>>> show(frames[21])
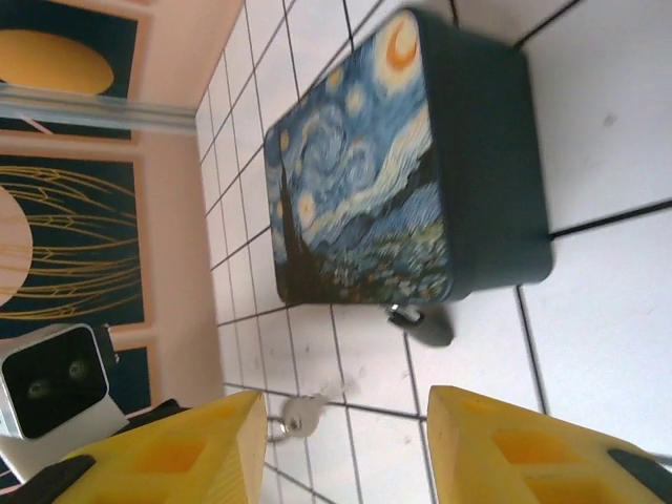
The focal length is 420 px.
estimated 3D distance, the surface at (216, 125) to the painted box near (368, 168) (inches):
21.3
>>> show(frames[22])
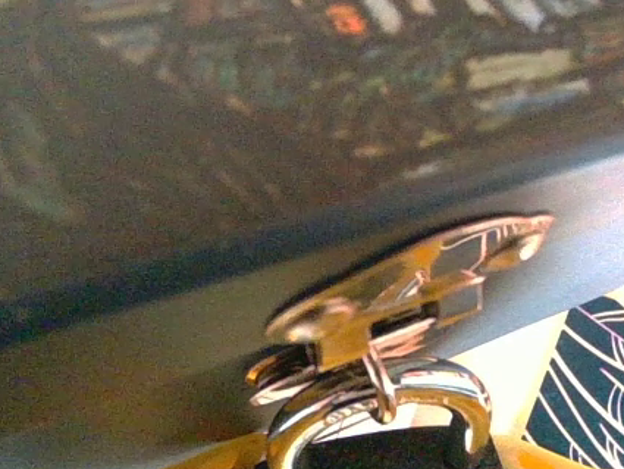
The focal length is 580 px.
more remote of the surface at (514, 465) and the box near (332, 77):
surface at (514, 465)
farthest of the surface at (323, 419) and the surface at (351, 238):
surface at (323, 419)
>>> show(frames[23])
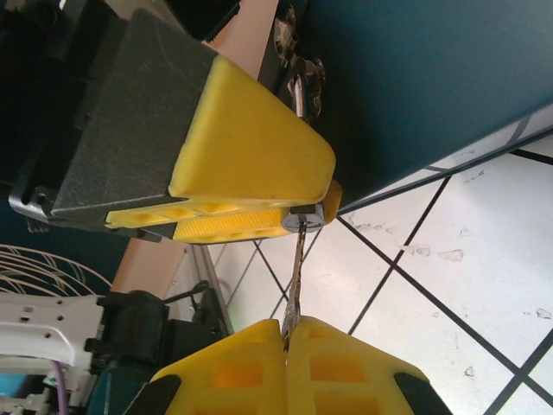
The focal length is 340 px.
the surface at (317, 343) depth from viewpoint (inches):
2.9
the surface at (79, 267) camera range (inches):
26.3
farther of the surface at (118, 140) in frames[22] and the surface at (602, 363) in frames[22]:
surface at (602, 363) in frames[22]
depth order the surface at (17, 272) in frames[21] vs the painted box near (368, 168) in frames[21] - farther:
surface at (17, 272) in frames[21]
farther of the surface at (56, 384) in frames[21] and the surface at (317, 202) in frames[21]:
surface at (317, 202) in frames[21]
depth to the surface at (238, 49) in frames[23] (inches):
23.0
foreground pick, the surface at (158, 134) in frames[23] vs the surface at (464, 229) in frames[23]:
surface at (158, 134) in frames[23]
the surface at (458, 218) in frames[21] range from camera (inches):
6.4
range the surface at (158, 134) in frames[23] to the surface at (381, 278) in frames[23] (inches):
8.4
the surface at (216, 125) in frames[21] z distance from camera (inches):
26.4
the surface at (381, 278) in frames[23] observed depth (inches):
10.0
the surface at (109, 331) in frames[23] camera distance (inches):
14.4
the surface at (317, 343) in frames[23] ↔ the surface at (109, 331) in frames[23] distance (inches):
14.3
